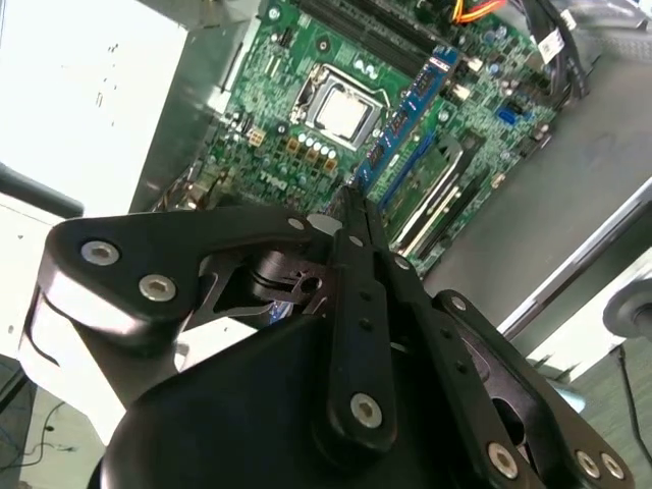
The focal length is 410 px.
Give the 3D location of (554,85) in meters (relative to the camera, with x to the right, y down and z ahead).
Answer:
(0.157, -0.106, 0.272)

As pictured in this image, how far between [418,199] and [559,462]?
0.24 metres

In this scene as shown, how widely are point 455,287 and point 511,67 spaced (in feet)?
0.61

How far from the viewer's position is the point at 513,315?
0.825ft

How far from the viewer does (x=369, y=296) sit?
9.7 centimetres

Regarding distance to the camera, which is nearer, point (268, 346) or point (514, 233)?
point (268, 346)

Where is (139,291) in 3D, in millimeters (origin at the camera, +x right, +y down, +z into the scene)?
(-33, 9, 71)

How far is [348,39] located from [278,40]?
5.5cm

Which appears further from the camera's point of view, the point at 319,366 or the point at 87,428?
the point at 87,428

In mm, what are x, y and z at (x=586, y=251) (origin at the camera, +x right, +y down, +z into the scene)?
(147, 6, 225)

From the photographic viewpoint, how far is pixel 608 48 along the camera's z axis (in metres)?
0.29

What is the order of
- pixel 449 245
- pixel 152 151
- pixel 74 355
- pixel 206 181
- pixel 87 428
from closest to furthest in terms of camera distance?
pixel 74 355
pixel 152 151
pixel 206 181
pixel 449 245
pixel 87 428

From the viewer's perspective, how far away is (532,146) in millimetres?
340

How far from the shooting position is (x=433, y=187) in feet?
0.96

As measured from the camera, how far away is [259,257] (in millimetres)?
112

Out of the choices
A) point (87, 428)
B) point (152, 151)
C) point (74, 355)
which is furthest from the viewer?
point (87, 428)

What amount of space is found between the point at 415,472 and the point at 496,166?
0.34 meters

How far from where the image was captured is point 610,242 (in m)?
0.22

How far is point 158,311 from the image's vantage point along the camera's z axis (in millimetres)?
70

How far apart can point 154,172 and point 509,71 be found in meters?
0.28

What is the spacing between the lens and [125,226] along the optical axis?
84 millimetres

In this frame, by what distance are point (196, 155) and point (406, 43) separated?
201mm
